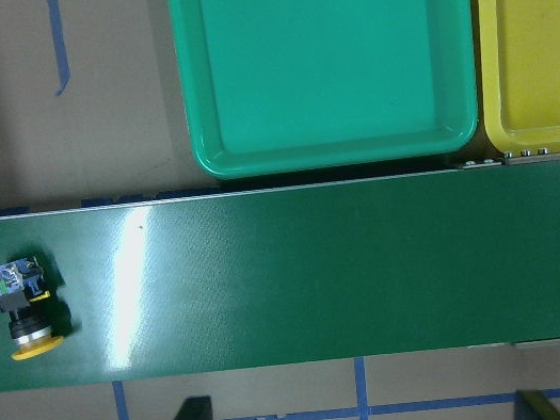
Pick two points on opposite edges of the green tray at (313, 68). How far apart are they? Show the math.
Actual size ≈ 25.0 cm
Edges: (180, 75), (471, 56)
Size in pixels = √((471 - 180)² + (75 - 56)²) = 292 px
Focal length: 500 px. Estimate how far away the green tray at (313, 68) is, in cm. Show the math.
Depth = focal length · actual size / size in pixels = 500 · 25.0 / 292 = 42.8 cm
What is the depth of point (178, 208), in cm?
40.5
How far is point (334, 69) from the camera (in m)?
0.45
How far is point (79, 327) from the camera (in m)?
0.42
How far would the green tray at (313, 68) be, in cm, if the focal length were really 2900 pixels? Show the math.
Depth = focal length · actual size / size in pixels = 2900 · 25.0 / 292 = 248.3 cm
